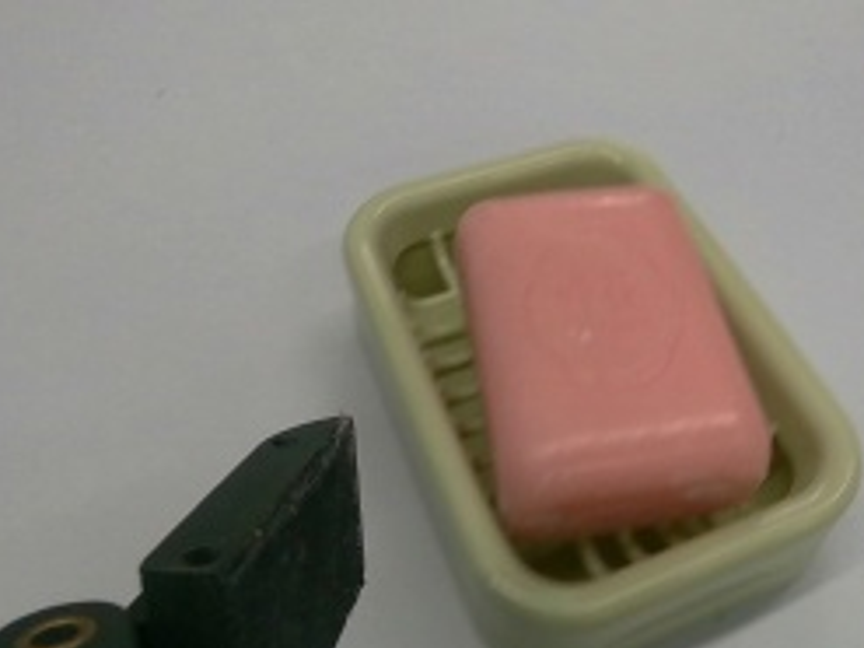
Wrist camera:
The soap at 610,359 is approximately 5.2cm in width.
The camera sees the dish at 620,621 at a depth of 14.2cm.
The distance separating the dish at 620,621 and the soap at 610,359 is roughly 5.0cm.
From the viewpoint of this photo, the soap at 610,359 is 15.0cm away.
